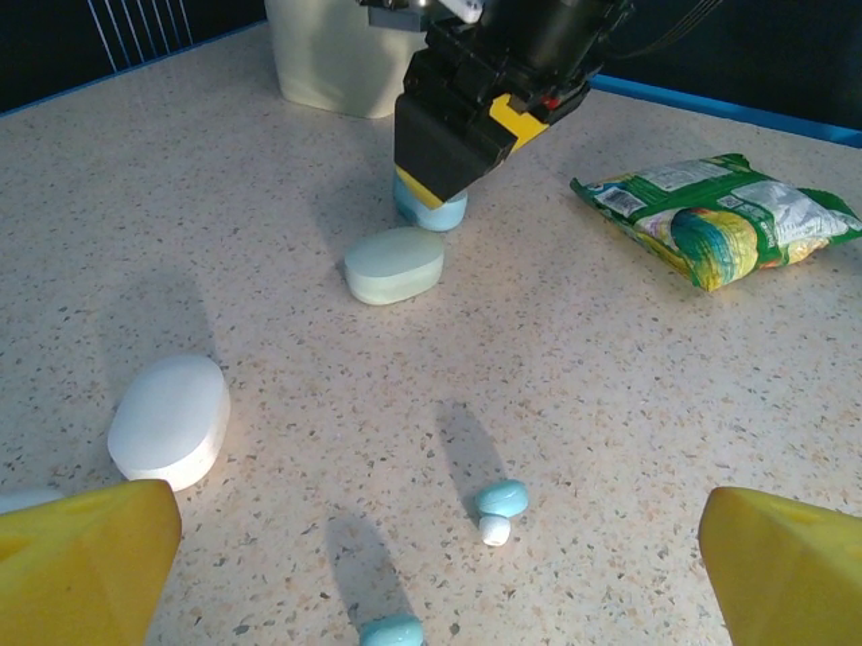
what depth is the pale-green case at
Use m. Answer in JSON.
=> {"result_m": 0.289}
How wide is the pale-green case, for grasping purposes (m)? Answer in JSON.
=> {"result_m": 0.057}
